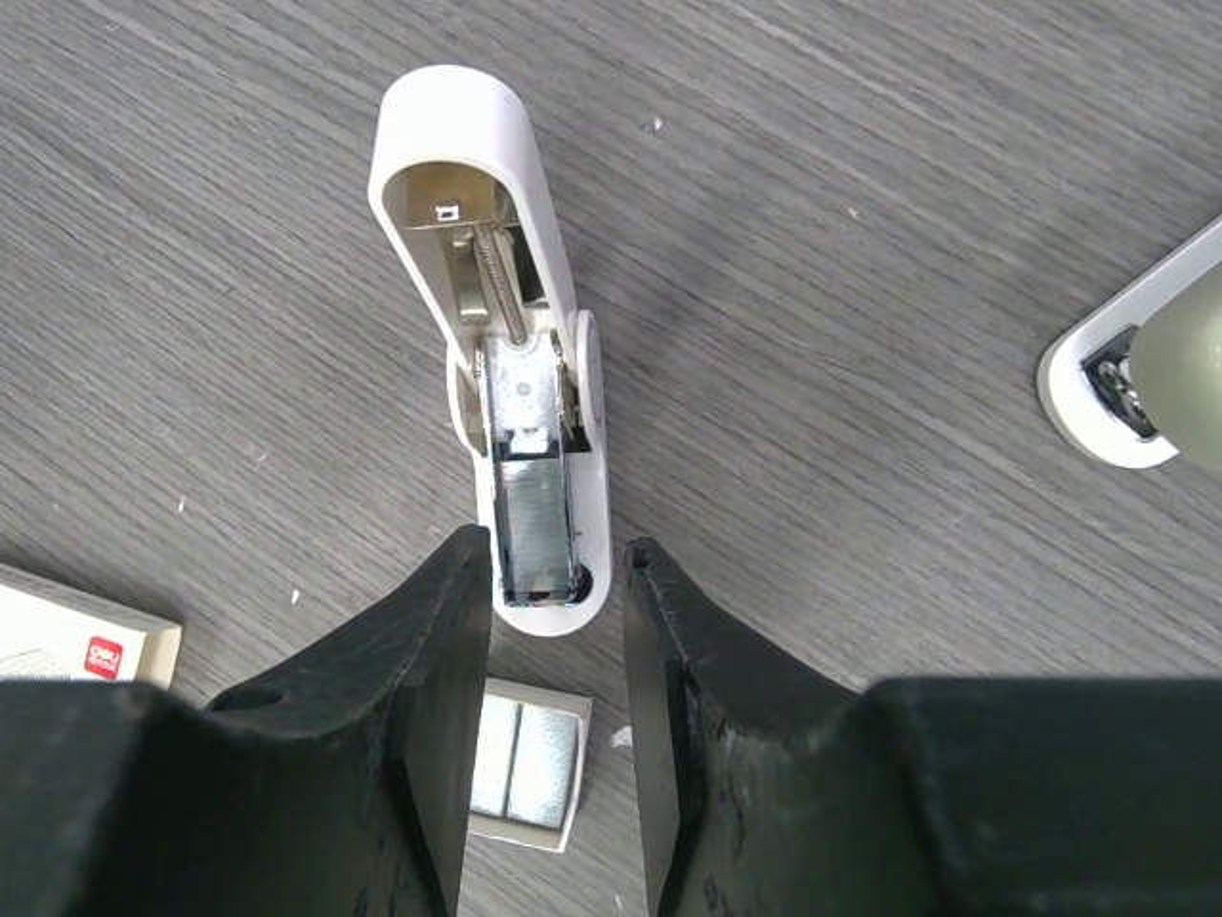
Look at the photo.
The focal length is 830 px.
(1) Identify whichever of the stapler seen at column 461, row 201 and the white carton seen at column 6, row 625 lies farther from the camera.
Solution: the white carton
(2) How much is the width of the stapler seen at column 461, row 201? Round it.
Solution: 3 centimetres
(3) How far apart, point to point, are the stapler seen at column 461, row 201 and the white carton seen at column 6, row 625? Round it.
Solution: 15 centimetres
